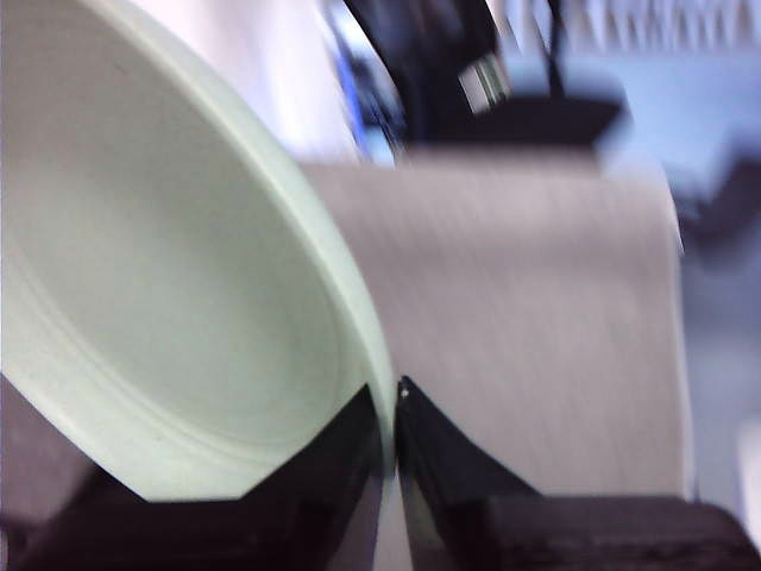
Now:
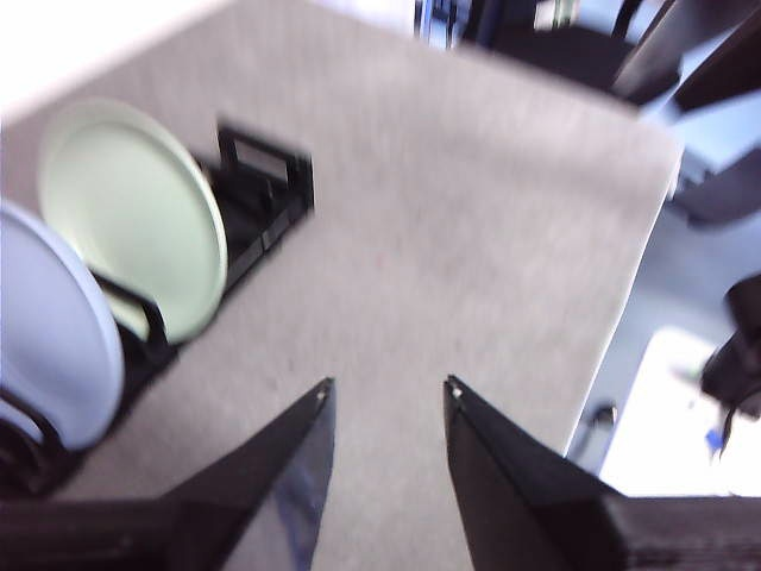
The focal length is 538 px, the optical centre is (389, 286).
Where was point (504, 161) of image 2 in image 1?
[478, 261]
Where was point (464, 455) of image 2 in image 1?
on the gripper
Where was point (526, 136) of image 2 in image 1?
[494, 226]
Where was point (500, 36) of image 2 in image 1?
[440, 129]
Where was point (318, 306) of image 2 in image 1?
hidden
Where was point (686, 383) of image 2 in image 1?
out of view
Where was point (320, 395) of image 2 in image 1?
on the gripper
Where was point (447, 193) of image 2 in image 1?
[424, 319]
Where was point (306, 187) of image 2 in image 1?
hidden
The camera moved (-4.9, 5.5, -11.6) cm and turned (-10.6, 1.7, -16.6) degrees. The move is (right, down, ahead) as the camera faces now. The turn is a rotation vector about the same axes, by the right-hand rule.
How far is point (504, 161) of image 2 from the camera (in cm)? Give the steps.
Match in image 1: (478, 261)
Lens distortion: small
Without the rotation = (478, 261) rotated by (10.6, -1.7, 16.6) degrees = (482, 186)
Parallax in y = 186 - 161 = 25 px
Pixels from centre = 186 - 286 = -100 px
Depth = (focal length · move down - pixels from centre · move ahead) / parallax = (538 · 5.5 - (-100) · (-11.6)) / 25 = (2959 - 1160) / 25 = 1799 / 25 = 72.0 cm
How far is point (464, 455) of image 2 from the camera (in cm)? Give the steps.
Match in image 1: it moves with the camera, so can't triangulate
Estimated depth ≈ 11.0 cm
